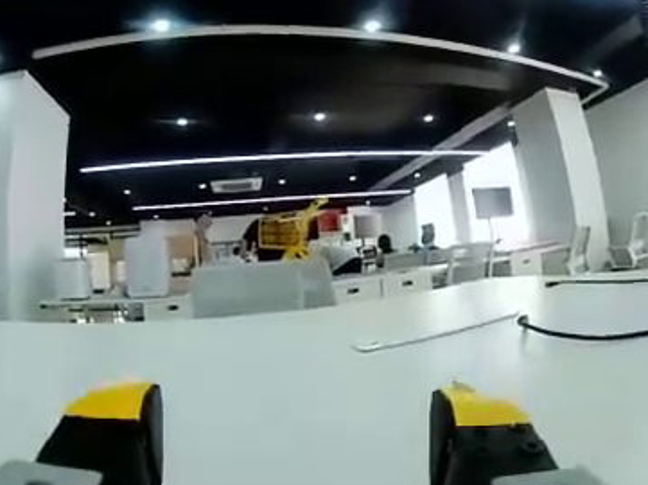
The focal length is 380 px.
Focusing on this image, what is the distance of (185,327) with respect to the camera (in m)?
0.856

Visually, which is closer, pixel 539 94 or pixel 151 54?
pixel 151 54

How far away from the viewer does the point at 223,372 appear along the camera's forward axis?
0.461 meters

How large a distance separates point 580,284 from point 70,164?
574.1 centimetres

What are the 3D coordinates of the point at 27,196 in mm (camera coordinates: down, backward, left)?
(-294, -2199, 2214)

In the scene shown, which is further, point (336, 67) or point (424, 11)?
point (336, 67)

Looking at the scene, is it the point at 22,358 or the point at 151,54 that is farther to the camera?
the point at 151,54

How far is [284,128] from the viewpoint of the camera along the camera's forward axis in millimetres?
4622

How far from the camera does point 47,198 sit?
2.539 m

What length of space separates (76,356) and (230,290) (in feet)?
2.010

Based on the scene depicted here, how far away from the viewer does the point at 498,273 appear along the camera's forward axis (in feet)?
9.627

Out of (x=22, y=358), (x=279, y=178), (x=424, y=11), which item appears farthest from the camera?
(x=279, y=178)

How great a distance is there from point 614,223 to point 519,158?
198.2 centimetres

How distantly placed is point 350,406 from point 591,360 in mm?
238

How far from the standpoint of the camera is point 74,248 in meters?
5.139

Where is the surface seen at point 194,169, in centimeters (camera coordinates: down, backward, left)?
(-102.5, -512.4, 183.9)

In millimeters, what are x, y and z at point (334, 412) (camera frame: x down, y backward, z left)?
(148, -308, -12)

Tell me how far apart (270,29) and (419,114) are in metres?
2.675

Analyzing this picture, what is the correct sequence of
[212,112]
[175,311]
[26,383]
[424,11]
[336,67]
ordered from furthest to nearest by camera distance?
[212,112]
[336,67]
[424,11]
[175,311]
[26,383]

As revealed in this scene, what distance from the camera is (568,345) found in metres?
0.353

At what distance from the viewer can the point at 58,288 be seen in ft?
6.838

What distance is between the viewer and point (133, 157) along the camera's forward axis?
186.99 inches

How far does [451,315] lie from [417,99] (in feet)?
13.355
